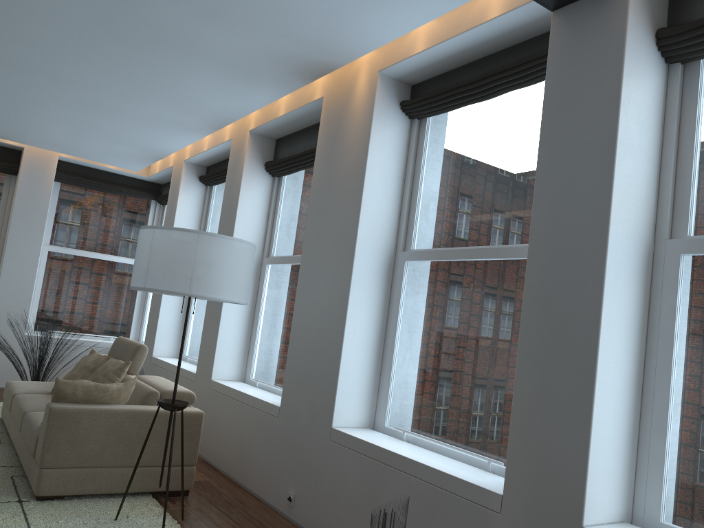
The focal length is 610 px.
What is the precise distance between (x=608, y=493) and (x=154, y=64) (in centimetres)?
394

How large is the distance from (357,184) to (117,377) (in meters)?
2.43

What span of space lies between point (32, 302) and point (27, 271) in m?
0.53

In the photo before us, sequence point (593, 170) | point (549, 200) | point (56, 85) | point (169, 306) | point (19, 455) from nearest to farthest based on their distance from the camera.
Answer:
1. point (593, 170)
2. point (549, 200)
3. point (19, 455)
4. point (56, 85)
5. point (169, 306)

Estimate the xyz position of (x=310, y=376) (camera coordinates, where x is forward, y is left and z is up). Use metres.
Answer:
(4.10, 0.28, -0.76)

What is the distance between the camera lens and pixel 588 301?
2453mm

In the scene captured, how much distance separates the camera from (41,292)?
26.4 ft

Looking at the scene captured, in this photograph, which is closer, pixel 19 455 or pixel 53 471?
pixel 53 471

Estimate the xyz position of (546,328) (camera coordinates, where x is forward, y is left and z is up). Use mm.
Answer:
(2597, -827, -277)

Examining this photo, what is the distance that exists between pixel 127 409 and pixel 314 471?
4.25 feet

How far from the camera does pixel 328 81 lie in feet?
15.1

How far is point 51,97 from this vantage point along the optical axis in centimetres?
549

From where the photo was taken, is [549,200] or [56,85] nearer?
[549,200]

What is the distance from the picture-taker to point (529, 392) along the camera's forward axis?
261 centimetres

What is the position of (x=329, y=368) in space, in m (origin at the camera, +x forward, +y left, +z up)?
(3.92, 0.14, -0.67)

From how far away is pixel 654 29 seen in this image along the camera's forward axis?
2.63 m

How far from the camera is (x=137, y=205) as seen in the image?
8.80 meters

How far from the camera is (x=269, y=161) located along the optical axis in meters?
5.80

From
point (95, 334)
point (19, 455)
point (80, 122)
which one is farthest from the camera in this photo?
point (95, 334)

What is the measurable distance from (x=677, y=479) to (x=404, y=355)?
1768 millimetres

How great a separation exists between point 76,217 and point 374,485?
6582 mm

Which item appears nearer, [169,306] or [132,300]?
[169,306]

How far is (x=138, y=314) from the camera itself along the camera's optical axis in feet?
28.7
